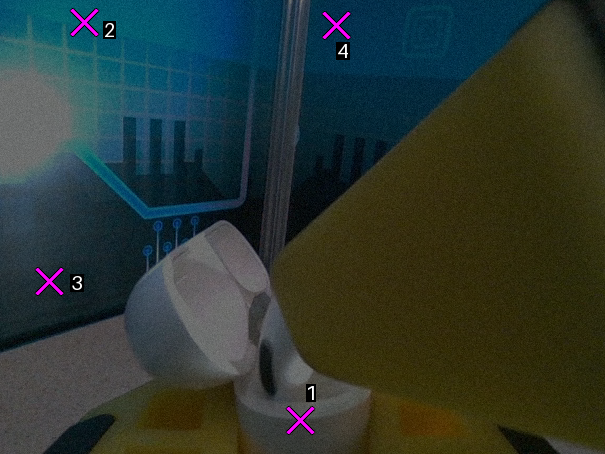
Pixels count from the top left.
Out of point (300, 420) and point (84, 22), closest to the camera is point (300, 420).
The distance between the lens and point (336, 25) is 28.7 in.
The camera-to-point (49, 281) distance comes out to 21.9 in.
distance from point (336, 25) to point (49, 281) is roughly 24.5 in
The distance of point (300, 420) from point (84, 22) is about 23.9 in.
